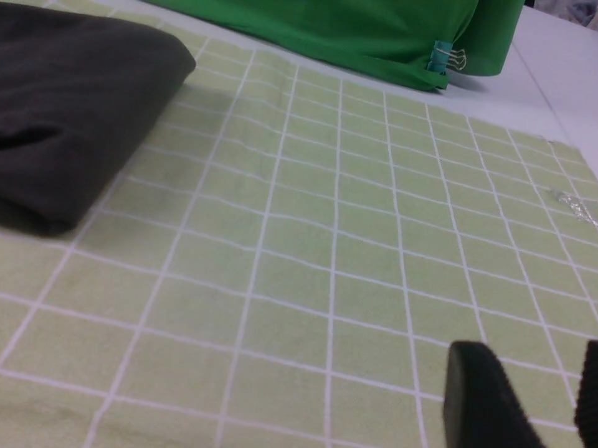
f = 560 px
What's the 3D distance the small teal binder clip at column 447, row 57 to point column 448, row 304?
(A) 18 centimeters
(B) 30 centimeters
Answer: B
how far is it point column 587, row 101 to point column 66, row 190
(A) 62 centimeters
(B) 133 centimeters
Answer: A
Along the camera's optical axis, how much farther is point column 391, row 22 than point column 414, row 260?
(A) 6 centimeters
(B) 19 centimeters
(C) 3 centimeters
(D) 10 centimeters
Answer: B
what is distance of the small teal binder clip at column 447, row 57 to the camera
(A) 82 centimeters
(B) 54 centimeters
Answer: B
Depth-wise, which is further back, point column 448, row 304 or point column 587, row 101?
(A) point column 448, row 304
(B) point column 587, row 101
Answer: B
is the camera less than 20 centimeters away from point column 66, row 190
(A) Yes
(B) No
Answer: B
